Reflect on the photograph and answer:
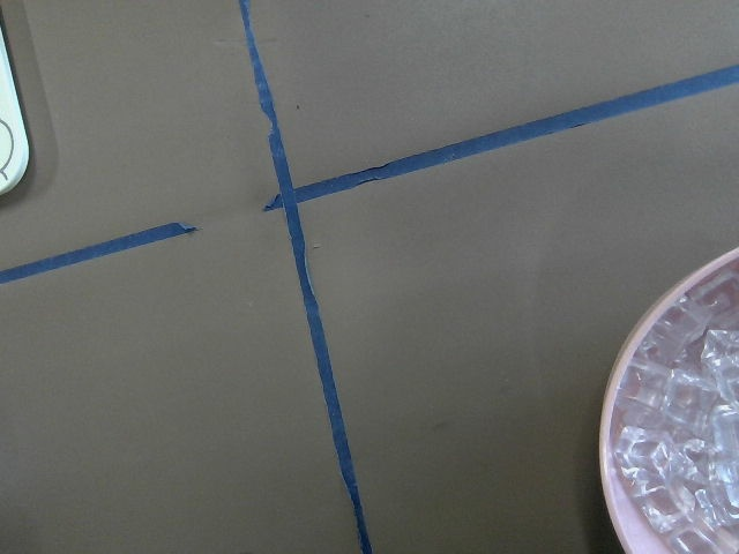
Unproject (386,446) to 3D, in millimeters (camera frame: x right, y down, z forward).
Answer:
(10, 115, 360)

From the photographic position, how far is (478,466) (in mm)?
346

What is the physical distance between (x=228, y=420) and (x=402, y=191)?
0.21 meters

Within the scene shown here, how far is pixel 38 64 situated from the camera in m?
0.41

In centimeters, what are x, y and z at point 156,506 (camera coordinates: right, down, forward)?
(-16.2, 17.5, 40.4)

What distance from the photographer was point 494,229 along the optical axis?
1.104 feet

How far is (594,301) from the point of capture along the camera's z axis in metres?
0.33

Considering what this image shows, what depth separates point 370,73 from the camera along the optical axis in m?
0.35

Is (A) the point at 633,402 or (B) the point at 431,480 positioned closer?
(A) the point at 633,402

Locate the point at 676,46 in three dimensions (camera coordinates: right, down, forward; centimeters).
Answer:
(17.7, -13.2, 30.8)

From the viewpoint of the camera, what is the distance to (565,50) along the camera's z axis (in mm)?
322

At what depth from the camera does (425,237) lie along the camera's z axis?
34.7cm

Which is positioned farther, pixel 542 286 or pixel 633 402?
pixel 542 286

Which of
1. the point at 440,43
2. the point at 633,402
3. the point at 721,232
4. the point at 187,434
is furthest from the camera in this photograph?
the point at 187,434

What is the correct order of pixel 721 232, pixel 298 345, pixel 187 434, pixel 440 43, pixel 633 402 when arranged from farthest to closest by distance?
pixel 187 434 → pixel 298 345 → pixel 440 43 → pixel 721 232 → pixel 633 402

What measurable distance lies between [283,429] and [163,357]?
0.348ft

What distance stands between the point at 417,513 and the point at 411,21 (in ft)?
1.06

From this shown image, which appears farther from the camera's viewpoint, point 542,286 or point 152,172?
point 152,172

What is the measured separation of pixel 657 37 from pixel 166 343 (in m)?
0.38

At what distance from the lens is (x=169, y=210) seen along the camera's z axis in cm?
38.9

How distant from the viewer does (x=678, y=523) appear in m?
0.27

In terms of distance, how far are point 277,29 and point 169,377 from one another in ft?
0.85
